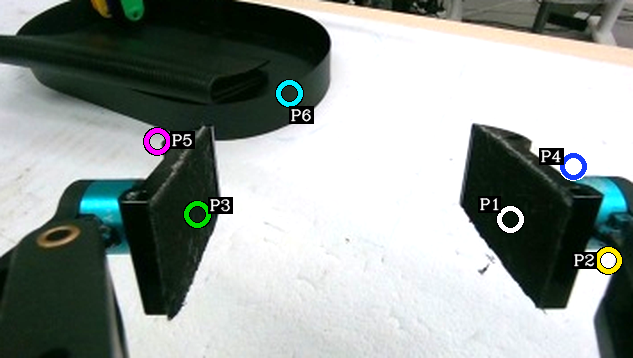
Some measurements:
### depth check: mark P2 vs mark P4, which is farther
Mark P4.

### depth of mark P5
265 mm.

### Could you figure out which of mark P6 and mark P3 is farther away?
Mark P6.

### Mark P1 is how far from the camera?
93 mm.

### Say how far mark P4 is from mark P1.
180 mm.

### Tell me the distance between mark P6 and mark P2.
198 mm.

